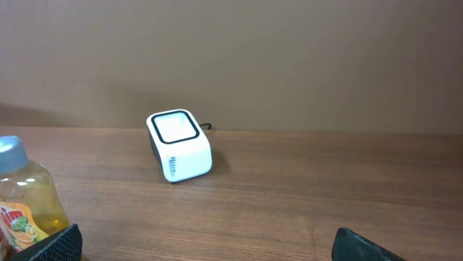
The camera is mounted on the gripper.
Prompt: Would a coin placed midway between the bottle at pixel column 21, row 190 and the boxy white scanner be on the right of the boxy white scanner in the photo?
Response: no

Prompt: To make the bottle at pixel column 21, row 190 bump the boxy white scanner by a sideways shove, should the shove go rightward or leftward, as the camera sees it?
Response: rightward

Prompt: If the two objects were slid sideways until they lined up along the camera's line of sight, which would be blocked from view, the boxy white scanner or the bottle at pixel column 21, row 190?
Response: the boxy white scanner

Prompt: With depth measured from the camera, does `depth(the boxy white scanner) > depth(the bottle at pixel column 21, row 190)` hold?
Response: yes

